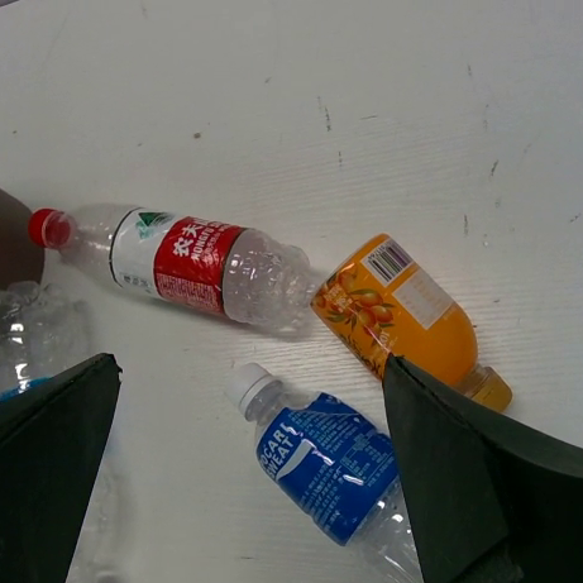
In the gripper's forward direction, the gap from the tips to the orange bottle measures 87 mm.
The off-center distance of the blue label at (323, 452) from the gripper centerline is 34 mm to the right.
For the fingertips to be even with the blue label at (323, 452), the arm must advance 27 mm.
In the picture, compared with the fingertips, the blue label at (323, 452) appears lower.
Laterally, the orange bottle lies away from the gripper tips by 64 mm to the right.
